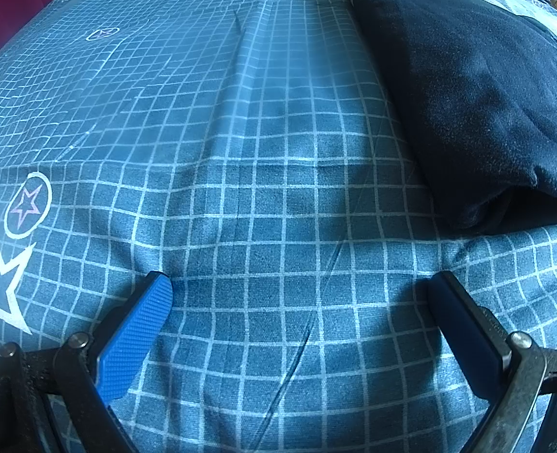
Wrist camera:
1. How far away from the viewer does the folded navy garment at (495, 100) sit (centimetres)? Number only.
9.4
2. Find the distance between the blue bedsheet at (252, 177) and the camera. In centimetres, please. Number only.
11.8
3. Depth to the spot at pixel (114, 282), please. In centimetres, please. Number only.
9.9
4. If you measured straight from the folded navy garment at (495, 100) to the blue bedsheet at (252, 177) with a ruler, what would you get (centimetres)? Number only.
11.1
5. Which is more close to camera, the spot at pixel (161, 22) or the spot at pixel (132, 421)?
spot at pixel (132, 421)
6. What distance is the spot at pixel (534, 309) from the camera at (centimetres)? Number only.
8.4
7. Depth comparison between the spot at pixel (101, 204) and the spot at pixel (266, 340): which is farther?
spot at pixel (101, 204)
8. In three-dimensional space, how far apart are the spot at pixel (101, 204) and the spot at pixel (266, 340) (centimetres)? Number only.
8.9
